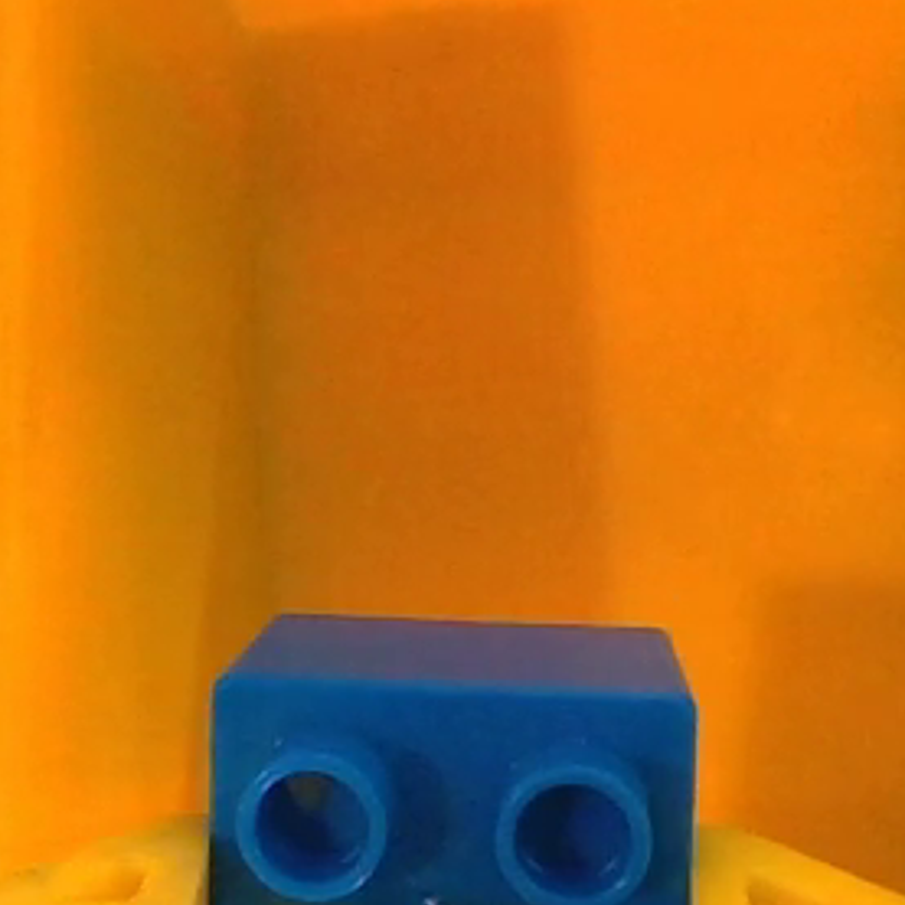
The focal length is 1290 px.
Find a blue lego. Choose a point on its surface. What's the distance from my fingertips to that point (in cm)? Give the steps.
Where the fingertips would meet: pixel (445, 898), depth ~ 9.3 cm
Blue lego: pixel (455, 887), depth ~ 8.3 cm
Forward = object depth - fingertip depth = 8.3 - 9.3 = -1.0 cm
Right of the fingertips ~ 0.1 cm
Down from the fingertips ~ -0.5 cm
Straight-line distance = sqrt(forward**2 + right**2 + down**2) = sqrt((-1.0)**2 + 0.1**2 + (-0.5)**2) = 1.1 cm
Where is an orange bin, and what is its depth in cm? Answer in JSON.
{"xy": [570, 197], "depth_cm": 18.3}
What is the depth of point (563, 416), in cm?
17.7
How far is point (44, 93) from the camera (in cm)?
11.4
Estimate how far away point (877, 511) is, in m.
0.170
